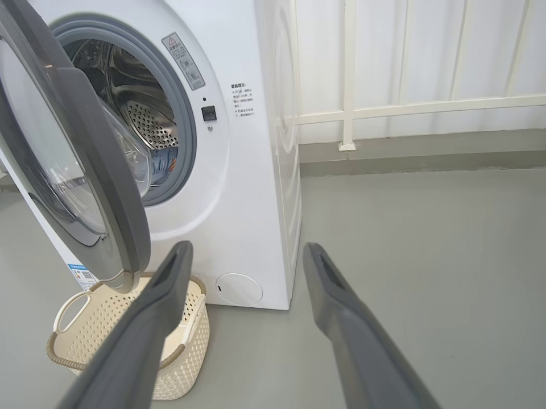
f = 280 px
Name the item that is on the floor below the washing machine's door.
a cream plastic basket
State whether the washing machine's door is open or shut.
The washing machine's door is open.
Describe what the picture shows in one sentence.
A gripper's two grey fingers point towards a white front-loading washing machine and a cream basket on a grey floor, with a white railing behind.
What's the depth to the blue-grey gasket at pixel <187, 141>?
About 435mm
